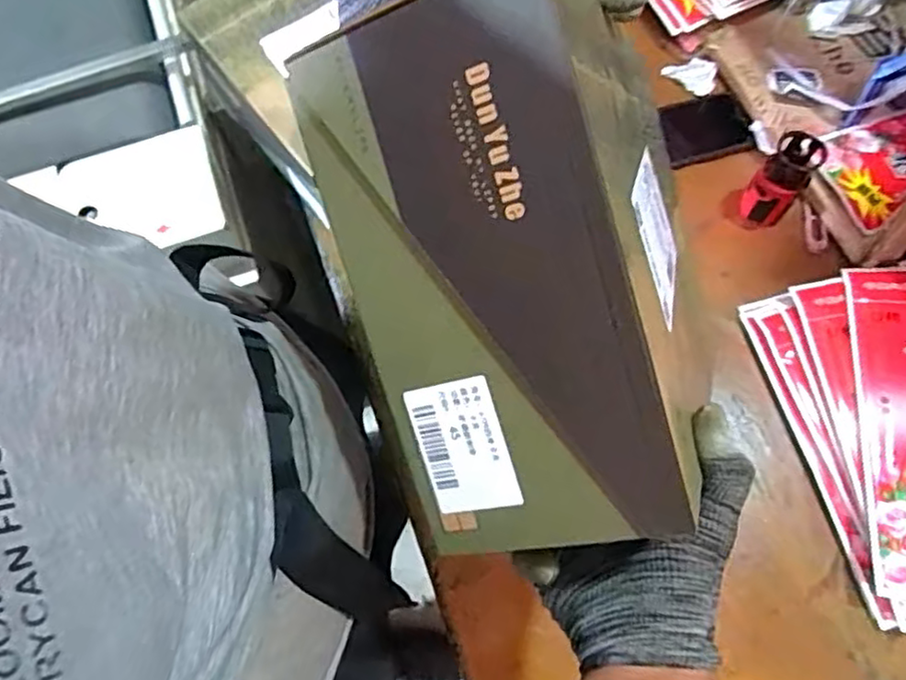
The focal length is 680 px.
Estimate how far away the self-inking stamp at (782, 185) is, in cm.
66.7
